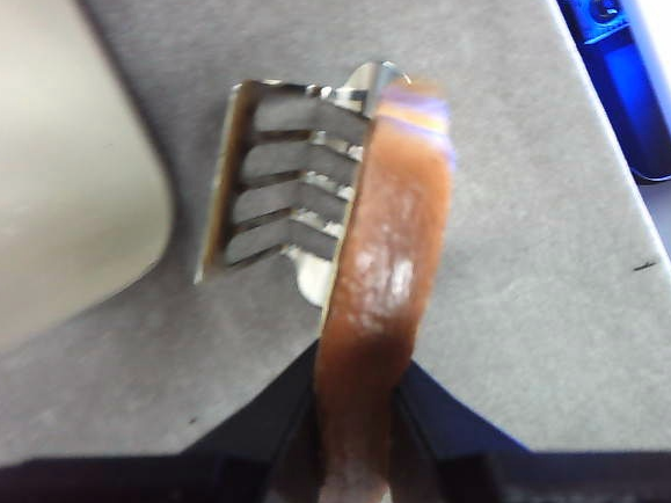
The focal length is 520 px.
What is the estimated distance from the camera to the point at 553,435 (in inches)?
9.85

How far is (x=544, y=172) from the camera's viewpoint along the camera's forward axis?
0.217 metres

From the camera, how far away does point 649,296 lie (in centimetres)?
21.9

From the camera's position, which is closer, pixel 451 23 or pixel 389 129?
pixel 389 129

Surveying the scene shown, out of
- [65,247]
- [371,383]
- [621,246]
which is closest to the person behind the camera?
[371,383]

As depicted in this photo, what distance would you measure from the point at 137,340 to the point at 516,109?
0.236m

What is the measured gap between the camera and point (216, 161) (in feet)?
0.848

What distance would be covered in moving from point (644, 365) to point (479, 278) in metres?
0.080

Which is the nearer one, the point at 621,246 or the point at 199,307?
the point at 621,246

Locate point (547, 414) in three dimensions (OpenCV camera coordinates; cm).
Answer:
(10.0, 7.7, 24.8)

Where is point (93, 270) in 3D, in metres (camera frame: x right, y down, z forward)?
(-0.095, 0.008, 0.212)

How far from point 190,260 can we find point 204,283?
14mm

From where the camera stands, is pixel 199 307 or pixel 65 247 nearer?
pixel 65 247

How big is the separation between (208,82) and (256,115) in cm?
6.7

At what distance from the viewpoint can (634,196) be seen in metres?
0.210

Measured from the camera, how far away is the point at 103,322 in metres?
0.310

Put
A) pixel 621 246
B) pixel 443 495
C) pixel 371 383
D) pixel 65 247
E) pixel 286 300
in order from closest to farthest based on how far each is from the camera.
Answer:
1. pixel 443 495
2. pixel 371 383
3. pixel 65 247
4. pixel 621 246
5. pixel 286 300

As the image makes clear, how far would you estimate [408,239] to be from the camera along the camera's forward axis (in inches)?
3.40

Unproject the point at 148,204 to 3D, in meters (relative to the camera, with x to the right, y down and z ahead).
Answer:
(-0.083, -0.021, 0.237)

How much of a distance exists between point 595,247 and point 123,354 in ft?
0.848

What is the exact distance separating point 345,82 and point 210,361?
0.168m

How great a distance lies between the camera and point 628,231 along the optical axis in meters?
0.214

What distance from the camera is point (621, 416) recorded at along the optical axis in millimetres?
238
